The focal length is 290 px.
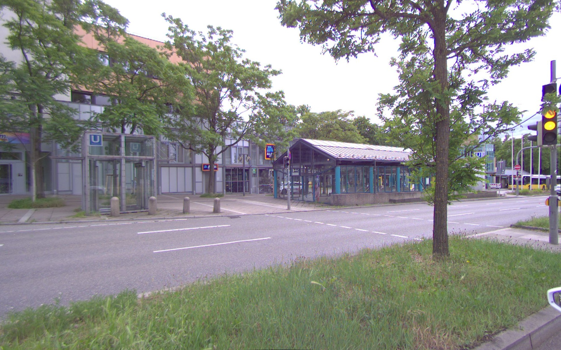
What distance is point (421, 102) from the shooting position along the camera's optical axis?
163 inches

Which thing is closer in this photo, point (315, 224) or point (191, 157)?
point (315, 224)

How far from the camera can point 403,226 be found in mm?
9310

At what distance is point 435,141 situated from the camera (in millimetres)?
4301

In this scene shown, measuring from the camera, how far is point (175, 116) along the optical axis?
2423cm

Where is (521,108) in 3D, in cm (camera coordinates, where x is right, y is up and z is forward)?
(332, 92, 400)

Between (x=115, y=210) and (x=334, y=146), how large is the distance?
14629 millimetres

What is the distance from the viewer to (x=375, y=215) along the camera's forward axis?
12546 mm

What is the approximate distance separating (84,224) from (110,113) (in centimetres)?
646

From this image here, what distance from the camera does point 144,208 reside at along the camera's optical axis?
13.5 metres

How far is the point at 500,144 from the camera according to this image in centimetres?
7670

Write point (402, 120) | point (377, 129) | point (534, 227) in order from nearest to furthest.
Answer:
point (377, 129) → point (402, 120) → point (534, 227)

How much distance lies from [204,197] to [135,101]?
8.94 metres

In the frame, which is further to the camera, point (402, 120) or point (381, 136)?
point (402, 120)

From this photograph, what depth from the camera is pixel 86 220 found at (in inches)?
437

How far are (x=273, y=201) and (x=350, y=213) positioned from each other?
739 cm

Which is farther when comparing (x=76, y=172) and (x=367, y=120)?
(x=367, y=120)

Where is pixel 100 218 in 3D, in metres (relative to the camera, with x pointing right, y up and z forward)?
(-7.25, -1.57, 11.47)

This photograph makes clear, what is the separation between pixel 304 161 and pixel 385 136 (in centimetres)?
1636

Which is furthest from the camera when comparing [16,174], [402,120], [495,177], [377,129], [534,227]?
[495,177]

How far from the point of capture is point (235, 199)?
20813mm

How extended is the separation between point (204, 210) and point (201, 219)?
2.67m

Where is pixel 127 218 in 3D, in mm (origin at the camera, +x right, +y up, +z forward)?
(-6273, -1627, 11660)
